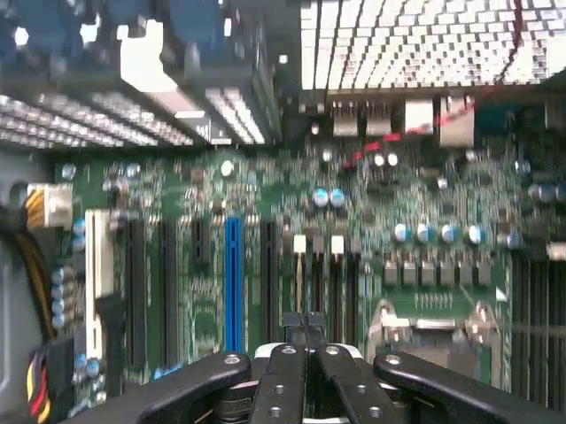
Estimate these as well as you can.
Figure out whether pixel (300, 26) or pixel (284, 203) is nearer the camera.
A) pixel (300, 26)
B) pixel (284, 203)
A
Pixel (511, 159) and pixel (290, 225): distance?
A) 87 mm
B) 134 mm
B
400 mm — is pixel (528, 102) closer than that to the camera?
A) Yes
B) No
A
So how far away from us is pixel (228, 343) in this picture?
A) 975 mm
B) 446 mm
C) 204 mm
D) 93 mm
C
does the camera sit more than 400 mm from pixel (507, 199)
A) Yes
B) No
B
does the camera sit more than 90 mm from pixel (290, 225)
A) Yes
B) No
A
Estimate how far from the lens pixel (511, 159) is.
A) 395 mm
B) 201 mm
B
